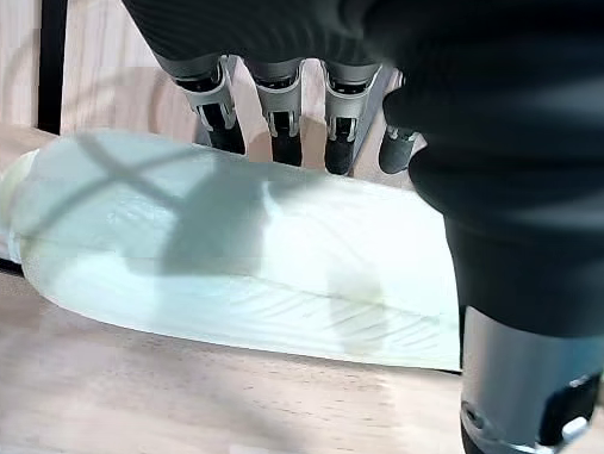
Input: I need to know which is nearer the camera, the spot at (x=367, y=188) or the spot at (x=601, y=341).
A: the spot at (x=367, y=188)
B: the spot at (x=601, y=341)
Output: B
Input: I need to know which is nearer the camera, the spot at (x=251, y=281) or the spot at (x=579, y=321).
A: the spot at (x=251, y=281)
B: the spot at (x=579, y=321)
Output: B
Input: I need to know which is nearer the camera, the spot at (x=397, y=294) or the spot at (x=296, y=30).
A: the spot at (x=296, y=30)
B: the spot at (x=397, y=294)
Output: A
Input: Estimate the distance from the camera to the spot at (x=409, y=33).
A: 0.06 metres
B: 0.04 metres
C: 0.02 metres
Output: A
